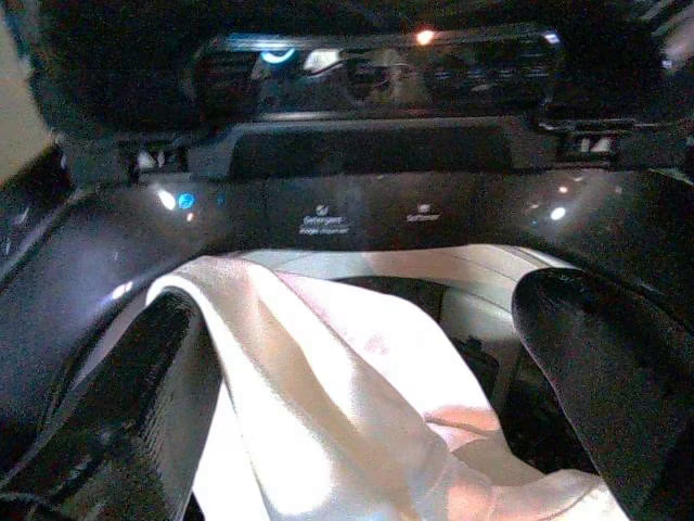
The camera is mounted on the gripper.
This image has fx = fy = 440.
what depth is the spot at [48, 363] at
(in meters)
0.307 m.
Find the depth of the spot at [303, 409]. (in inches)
3.3 in.
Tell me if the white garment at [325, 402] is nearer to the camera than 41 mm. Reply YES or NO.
NO.
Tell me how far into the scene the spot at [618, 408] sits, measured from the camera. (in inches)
2.9 in.
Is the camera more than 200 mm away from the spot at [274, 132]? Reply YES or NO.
YES.
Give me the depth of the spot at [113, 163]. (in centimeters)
31.8 cm.
